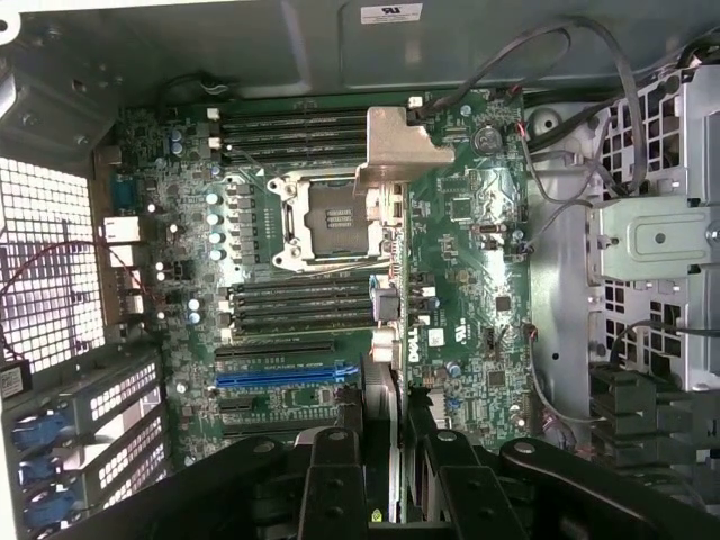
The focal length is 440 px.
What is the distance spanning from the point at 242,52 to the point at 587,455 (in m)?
0.377

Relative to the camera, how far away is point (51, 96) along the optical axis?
21.7cm

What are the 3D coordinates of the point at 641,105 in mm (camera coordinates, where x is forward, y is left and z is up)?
(293, -190, 114)

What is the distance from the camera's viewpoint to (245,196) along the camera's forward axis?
1.074 ft

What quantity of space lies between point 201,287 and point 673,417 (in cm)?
32.8

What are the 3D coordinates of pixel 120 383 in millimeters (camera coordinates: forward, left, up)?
(275, 149, -67)

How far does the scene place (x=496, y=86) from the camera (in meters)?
0.323

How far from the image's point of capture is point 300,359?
1.106ft

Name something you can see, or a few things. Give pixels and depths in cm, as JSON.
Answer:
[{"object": "empty processor socket", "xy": [333, 219], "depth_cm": 32.8}, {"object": "gpu", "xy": [380, 405], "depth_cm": 14.2}, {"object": "green motherboard", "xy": [473, 260], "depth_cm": 33.6}]

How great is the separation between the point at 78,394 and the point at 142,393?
0.231 feet

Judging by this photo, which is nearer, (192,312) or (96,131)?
(96,131)

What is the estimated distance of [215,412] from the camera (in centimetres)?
34.0

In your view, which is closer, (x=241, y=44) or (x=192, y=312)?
(x=241, y=44)

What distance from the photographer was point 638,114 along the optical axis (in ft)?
0.821

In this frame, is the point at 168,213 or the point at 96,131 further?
the point at 168,213

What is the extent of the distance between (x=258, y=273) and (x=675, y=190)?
28.1 centimetres

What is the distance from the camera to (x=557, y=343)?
0.356 meters

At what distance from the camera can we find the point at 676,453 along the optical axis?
270 mm
